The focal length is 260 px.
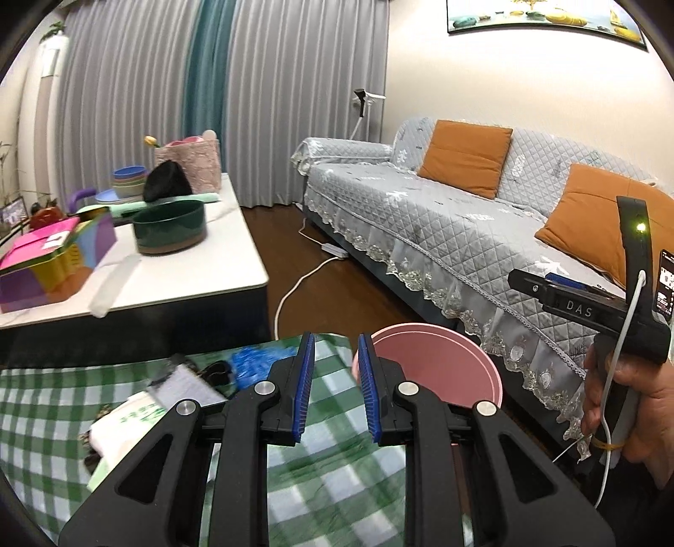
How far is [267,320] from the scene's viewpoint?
345mm

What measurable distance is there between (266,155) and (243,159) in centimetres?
19.7

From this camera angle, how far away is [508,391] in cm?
53.4

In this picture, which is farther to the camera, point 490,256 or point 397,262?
point 397,262

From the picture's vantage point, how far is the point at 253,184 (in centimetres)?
200.2

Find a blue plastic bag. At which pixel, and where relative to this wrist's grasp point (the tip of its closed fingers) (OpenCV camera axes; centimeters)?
(257,362), offset (-9.2, 6.7, 14.5)

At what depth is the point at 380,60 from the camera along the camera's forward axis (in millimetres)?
1802

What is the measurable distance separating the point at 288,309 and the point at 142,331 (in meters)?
0.686

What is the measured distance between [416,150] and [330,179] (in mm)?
724

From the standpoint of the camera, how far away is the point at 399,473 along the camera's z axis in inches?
7.81

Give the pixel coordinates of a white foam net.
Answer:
(185,385)

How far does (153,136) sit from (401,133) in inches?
75.09

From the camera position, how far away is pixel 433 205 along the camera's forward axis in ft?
2.518

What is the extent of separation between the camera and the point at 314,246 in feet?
4.770

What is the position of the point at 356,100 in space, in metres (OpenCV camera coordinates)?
(0.167, -1.539, 1.918)

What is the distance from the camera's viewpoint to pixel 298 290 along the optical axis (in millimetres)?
1051

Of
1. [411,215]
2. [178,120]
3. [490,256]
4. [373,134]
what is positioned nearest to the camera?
[490,256]

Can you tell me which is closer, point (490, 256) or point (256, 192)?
point (490, 256)

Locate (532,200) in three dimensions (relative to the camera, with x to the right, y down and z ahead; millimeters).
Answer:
(908, -346, 920)
